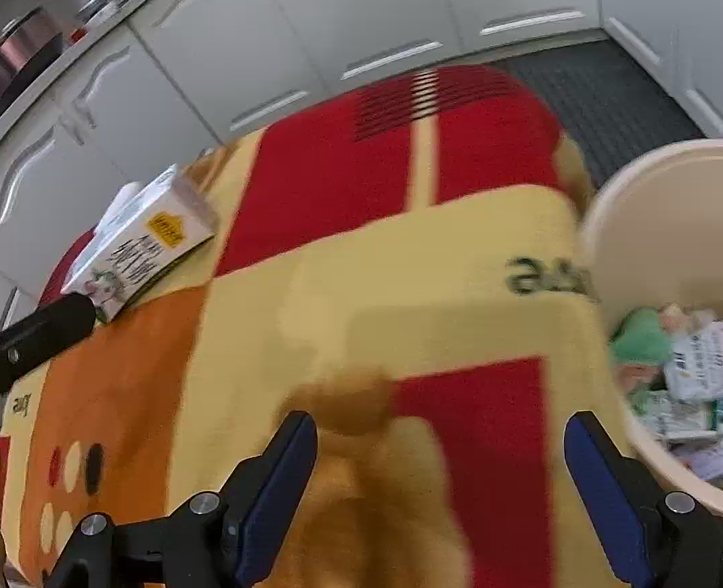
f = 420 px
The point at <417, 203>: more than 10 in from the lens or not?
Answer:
No.
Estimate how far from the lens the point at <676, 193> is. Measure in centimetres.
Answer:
23.3 cm.
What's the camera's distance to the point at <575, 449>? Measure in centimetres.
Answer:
9.5 cm.
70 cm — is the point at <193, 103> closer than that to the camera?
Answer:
No.
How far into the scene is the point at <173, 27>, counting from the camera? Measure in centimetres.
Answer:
102.0 cm.
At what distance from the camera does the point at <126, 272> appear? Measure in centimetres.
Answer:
25.1 cm.
